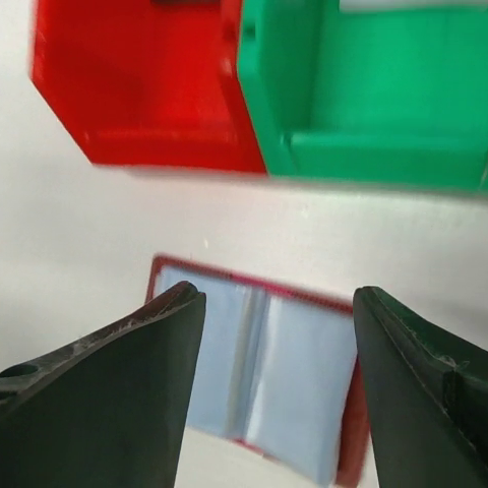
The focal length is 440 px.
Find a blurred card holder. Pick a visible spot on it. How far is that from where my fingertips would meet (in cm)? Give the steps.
Where the fingertips would meet: pixel (276, 296), depth ≈ 14.9 cm
Blurred card holder: pixel (294, 377), depth ≈ 25.5 cm
Forward = object depth - fingertip depth = 25.5 - 14.9 = 10.6 cm
Right of the fingertips ≈ 0.8 cm
Down from the fingertips ≈ 6.1 cm
Distance = sqrt(forward^2 + right^2 + down^2) = sqrt(10.6^2 + 0.8^2 + 6.1^2) = 12.3 cm
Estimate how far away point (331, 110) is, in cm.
24.9
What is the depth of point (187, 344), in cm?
12.9
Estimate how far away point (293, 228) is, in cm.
26.1
